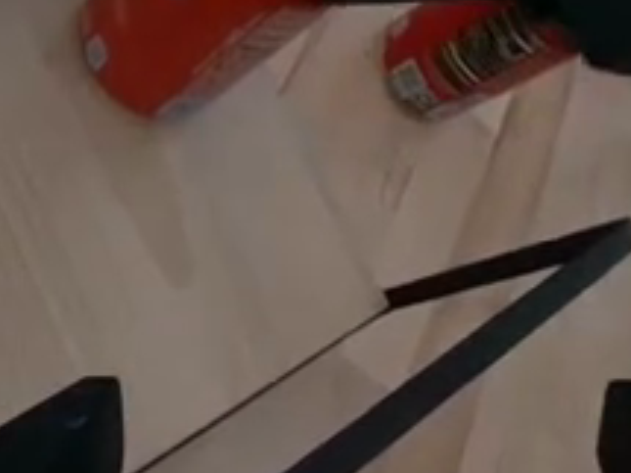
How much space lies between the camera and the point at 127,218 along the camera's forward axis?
0.38 m

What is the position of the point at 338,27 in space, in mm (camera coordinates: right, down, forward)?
(13, -116, 536)

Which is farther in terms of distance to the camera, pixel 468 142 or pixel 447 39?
pixel 468 142

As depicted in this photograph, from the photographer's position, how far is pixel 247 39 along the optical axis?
1.099 feet

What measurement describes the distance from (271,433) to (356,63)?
8.54 inches

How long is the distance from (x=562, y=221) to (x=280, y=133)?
0.807ft

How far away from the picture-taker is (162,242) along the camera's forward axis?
0.39 m

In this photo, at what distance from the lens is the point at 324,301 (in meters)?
0.43

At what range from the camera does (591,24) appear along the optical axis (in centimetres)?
23.2

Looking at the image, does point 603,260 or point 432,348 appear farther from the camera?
point 432,348

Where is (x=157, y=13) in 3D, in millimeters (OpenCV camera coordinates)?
(-57, -79, 339)

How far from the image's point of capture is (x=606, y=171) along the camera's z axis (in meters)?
0.65

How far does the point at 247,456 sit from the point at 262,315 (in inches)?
2.74

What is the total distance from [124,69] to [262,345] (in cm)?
12.6

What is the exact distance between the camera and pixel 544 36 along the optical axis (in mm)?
466

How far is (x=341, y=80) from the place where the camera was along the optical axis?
1.729 feet

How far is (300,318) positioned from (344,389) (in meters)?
0.07

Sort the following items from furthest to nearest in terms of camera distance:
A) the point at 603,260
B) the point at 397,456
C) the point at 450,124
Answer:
the point at 450,124, the point at 397,456, the point at 603,260

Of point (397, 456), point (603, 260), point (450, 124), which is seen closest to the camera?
point (603, 260)

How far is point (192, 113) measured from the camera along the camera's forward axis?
405 millimetres

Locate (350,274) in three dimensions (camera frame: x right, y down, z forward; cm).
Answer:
(1.6, 1.8, 43.8)

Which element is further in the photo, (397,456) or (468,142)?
(468,142)
